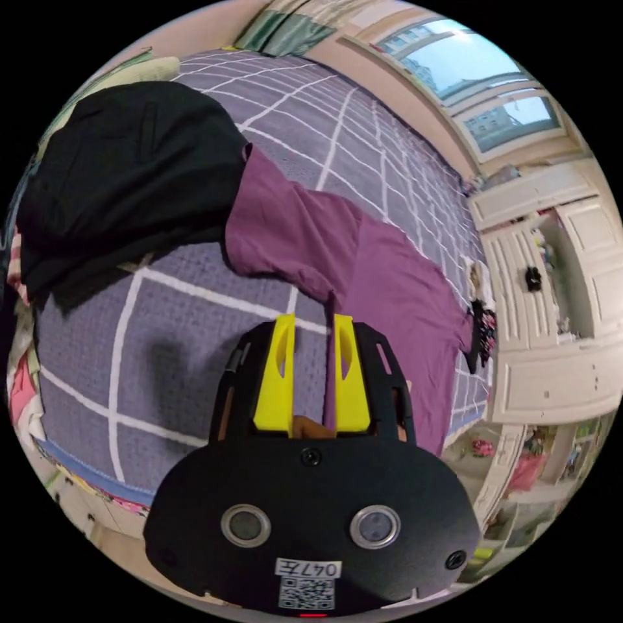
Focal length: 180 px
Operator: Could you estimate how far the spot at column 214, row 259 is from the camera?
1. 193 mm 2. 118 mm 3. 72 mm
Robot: 1
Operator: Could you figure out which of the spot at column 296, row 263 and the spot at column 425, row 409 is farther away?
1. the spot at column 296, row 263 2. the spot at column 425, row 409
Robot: 2
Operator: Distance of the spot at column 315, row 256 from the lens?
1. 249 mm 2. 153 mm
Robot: 1
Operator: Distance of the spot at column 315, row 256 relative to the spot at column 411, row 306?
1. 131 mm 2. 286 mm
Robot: 2
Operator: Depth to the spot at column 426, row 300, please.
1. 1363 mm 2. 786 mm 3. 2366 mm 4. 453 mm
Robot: 4
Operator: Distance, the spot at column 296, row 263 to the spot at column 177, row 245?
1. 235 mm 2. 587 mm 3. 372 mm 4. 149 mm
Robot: 4
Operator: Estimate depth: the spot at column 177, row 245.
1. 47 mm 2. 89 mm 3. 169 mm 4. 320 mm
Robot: 3
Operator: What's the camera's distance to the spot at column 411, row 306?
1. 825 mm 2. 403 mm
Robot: 2
